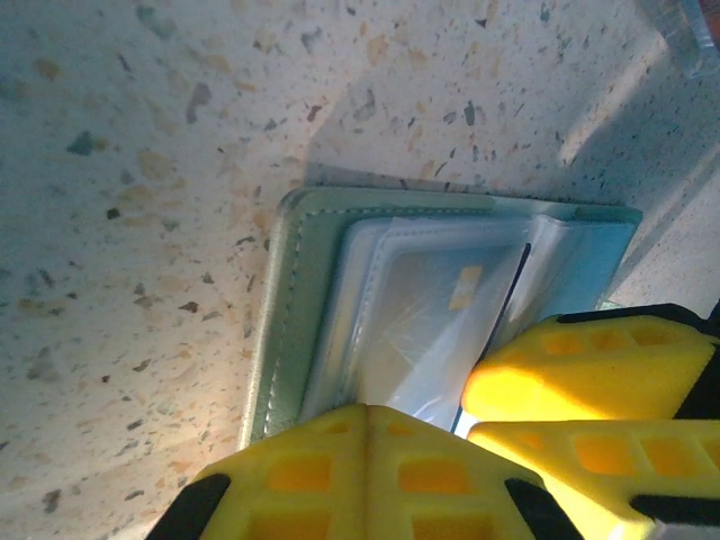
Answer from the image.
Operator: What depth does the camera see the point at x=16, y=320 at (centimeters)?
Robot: about 5.2 cm
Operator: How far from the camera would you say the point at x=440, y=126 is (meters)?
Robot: about 0.083 m
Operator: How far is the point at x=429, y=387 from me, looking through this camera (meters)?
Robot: about 0.112 m
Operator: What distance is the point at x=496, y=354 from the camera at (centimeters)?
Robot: about 12.8 cm
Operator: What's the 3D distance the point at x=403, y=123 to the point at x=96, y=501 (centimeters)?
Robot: about 8.1 cm
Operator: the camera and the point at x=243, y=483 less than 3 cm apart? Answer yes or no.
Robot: no
